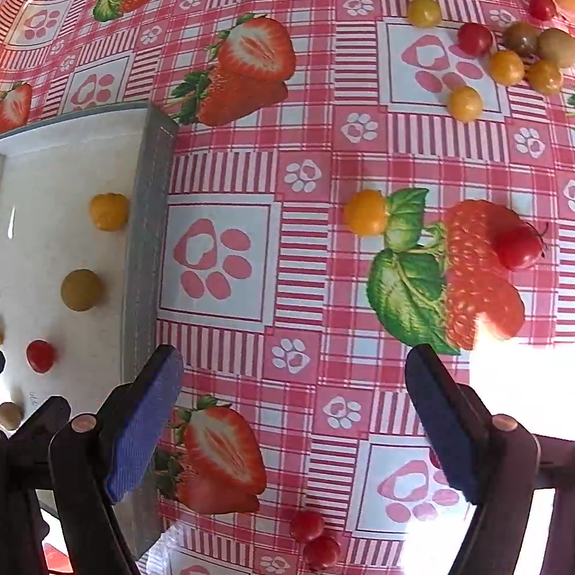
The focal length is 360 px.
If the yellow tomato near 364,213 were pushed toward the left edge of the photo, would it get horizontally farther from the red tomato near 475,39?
yes
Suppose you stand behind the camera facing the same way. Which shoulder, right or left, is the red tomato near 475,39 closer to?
right
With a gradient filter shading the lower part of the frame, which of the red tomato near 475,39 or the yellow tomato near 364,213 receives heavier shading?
the yellow tomato
